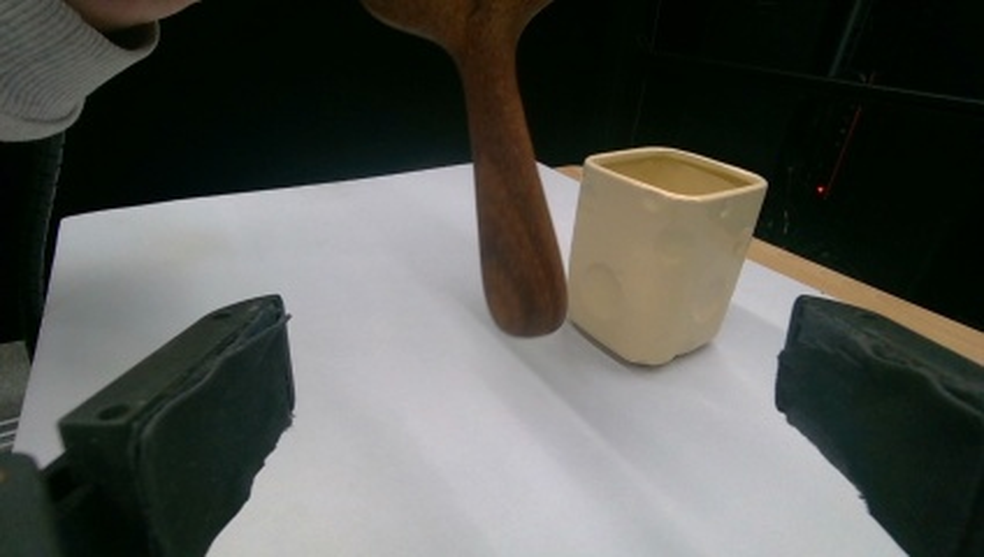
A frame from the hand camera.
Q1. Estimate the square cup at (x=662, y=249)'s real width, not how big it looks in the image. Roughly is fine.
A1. About 10 cm across.

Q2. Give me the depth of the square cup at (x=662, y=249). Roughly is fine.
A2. 26 cm, roughly.

